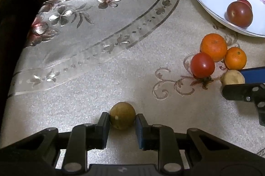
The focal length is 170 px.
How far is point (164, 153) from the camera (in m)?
0.07
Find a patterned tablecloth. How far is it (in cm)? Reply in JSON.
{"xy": [109, 38], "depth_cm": 22.3}
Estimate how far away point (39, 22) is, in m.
0.25
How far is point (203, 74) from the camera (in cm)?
17.1
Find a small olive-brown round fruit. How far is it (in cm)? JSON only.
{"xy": [122, 115], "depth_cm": 14.4}
